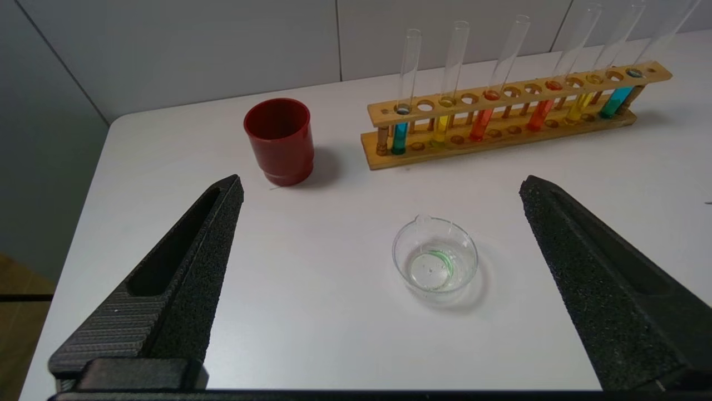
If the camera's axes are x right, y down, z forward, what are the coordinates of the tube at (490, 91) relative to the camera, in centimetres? (17.4, -13.4, 44.9)
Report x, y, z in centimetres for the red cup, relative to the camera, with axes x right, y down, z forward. (-10.2, -9.5, 49.4)
